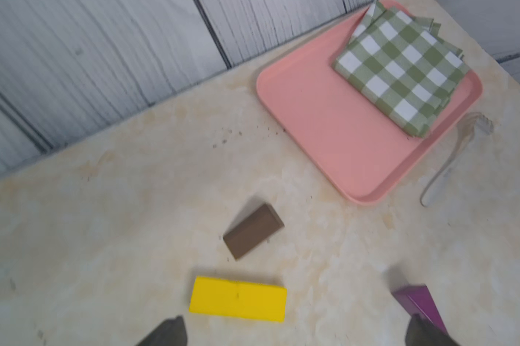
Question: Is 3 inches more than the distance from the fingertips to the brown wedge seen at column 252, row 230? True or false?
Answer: false

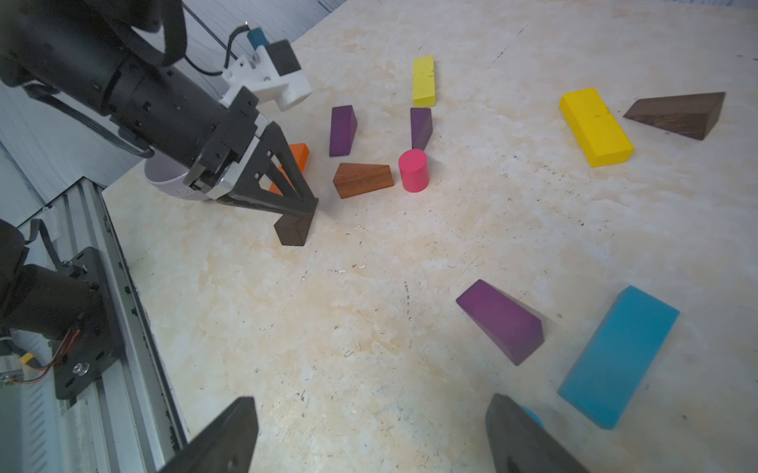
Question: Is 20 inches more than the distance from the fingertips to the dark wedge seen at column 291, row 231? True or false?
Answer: true

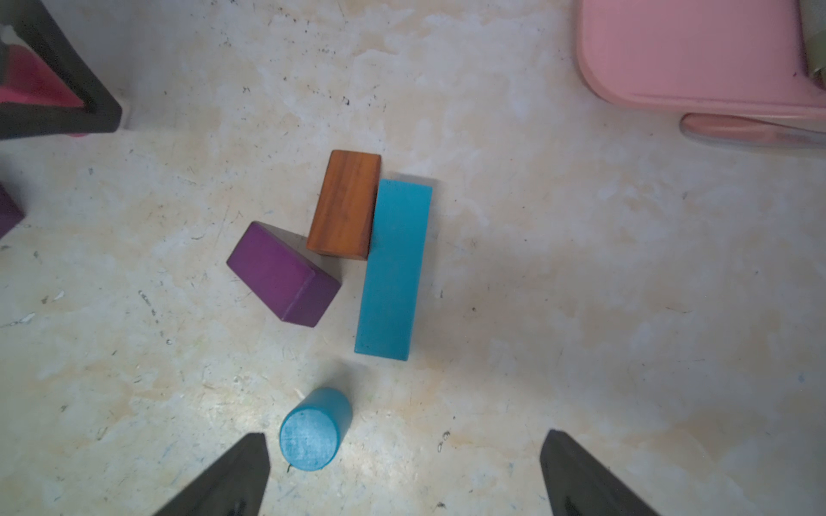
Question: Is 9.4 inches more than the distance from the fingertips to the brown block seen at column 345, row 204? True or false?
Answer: true

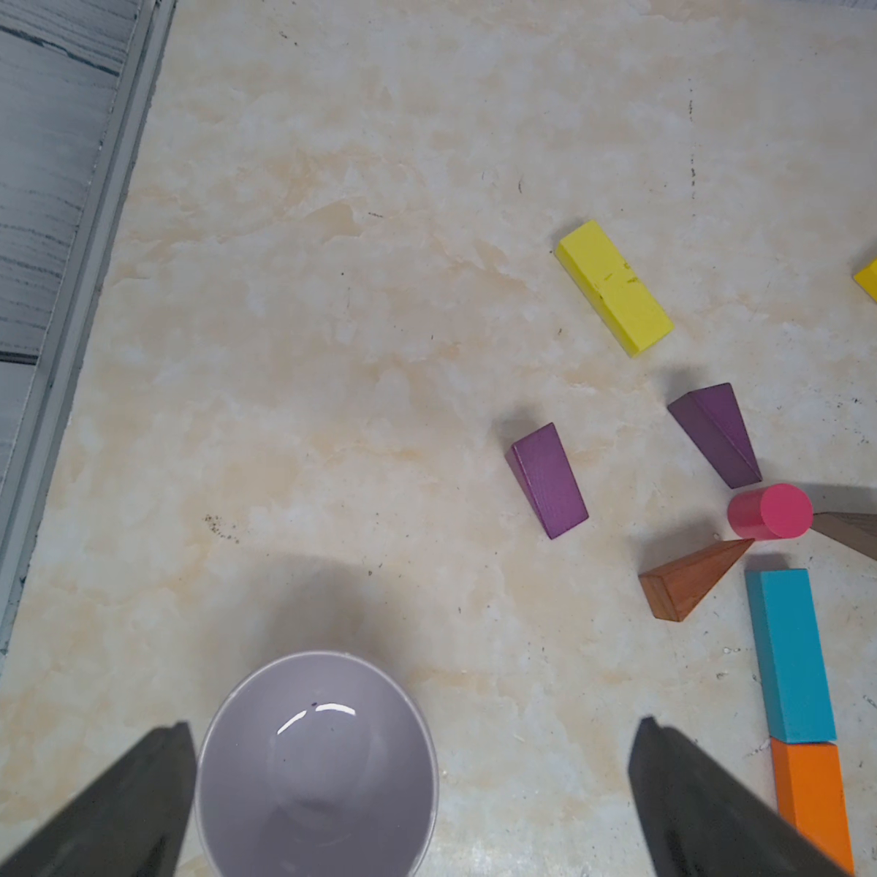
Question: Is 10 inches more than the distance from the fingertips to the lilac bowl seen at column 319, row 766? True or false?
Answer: true

